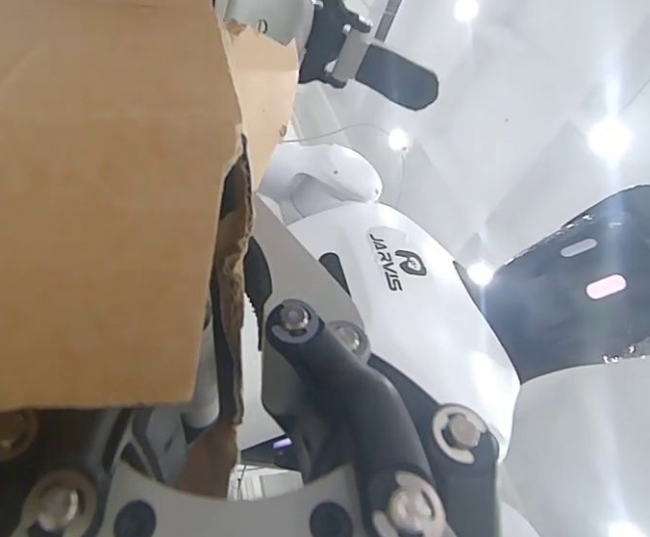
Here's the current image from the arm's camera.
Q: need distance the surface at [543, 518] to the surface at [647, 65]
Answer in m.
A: Somewhere around 3.765 m.
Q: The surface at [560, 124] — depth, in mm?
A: 4165 mm from the camera.
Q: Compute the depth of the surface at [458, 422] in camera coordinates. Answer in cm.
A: It's about 8.3 cm away.
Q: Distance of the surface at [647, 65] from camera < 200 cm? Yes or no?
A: No
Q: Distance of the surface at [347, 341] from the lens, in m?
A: It's 0.095 m away.
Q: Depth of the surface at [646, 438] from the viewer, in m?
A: Estimated at 3.823 m.
